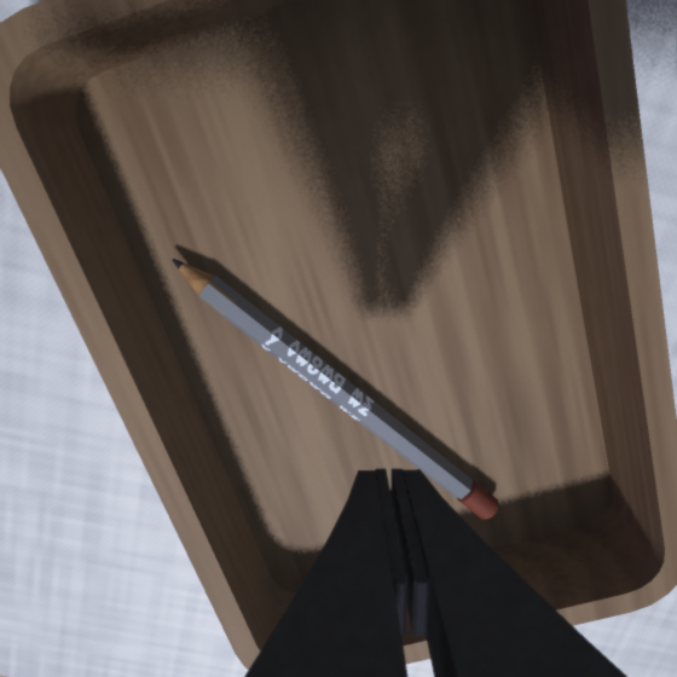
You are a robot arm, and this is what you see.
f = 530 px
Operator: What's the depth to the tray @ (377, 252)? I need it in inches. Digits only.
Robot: 5.0
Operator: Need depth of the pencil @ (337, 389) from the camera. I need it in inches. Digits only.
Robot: 5.2
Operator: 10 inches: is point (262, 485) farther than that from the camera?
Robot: nope
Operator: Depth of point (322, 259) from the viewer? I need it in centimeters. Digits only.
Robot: 12.9
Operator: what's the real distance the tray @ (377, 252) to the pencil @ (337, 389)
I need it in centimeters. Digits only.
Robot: 3.6
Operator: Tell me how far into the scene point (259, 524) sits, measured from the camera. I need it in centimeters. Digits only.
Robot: 15.3
